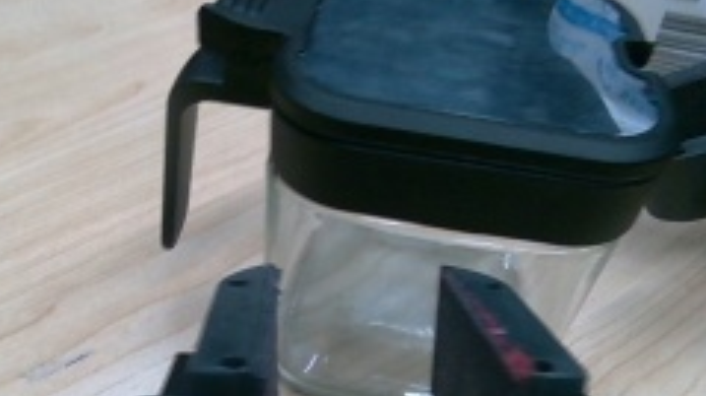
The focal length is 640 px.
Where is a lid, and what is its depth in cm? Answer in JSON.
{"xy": [471, 113], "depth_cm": 11.1}
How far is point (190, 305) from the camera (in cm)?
19.0
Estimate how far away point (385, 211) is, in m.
0.119
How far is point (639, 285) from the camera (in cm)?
20.6
